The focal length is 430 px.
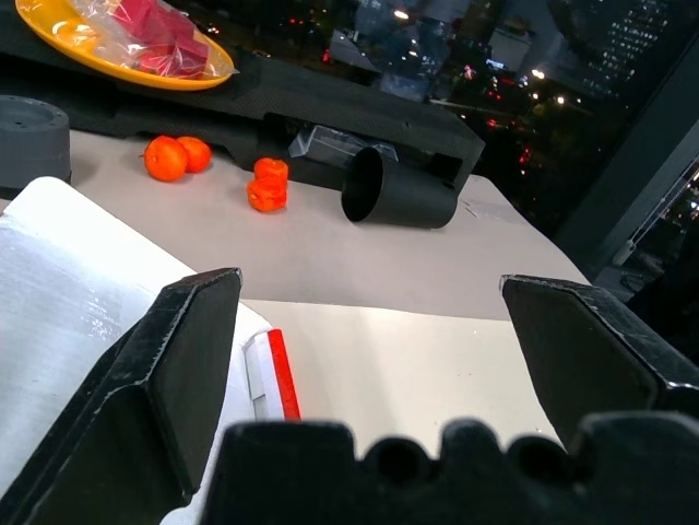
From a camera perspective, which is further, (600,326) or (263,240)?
(263,240)

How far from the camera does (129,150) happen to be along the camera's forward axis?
1.396 feet

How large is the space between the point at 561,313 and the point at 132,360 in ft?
0.24

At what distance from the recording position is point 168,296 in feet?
0.24

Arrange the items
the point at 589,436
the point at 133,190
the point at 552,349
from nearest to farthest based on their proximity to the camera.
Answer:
1. the point at 589,436
2. the point at 552,349
3. the point at 133,190

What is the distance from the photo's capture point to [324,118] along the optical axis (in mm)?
442

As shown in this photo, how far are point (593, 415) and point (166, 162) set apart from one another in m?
0.40

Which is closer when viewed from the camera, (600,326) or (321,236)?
(600,326)

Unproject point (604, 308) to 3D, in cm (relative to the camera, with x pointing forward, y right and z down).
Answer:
(7.3, 4.4, 0.8)

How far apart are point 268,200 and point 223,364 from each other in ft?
1.11

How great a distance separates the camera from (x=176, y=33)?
390 mm

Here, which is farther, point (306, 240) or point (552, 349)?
point (306, 240)

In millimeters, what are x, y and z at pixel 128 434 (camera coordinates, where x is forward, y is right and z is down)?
(59, -30, 24)

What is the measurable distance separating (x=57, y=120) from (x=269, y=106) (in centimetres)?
18.2

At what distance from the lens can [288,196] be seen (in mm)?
473

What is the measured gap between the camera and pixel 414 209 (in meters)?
0.47

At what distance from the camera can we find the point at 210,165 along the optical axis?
0.46m

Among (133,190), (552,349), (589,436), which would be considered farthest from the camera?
(133,190)

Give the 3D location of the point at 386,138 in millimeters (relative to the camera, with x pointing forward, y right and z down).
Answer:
(471, 46, -133)

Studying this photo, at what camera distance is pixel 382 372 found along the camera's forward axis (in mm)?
269

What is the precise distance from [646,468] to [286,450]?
40 millimetres

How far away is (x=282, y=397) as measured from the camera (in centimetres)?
20.2
